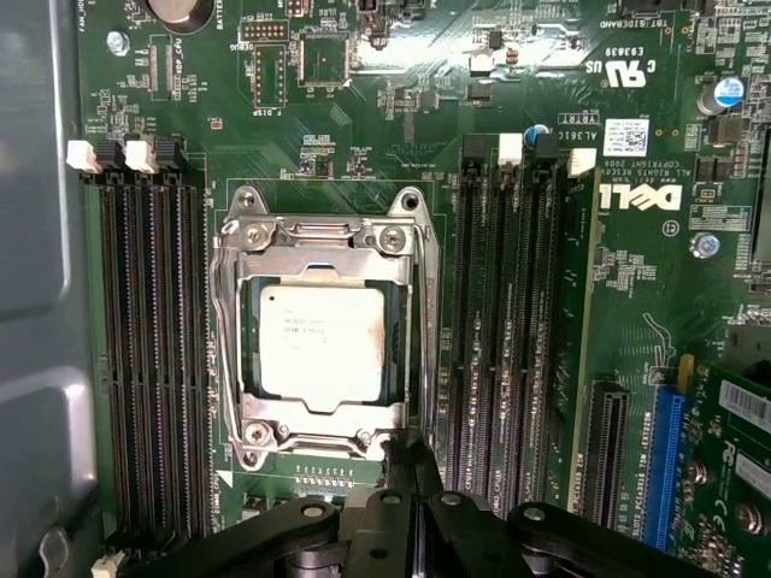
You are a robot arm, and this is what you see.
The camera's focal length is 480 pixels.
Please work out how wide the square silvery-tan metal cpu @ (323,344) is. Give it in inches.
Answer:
1.7
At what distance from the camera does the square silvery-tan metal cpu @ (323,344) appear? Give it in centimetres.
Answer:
15.8
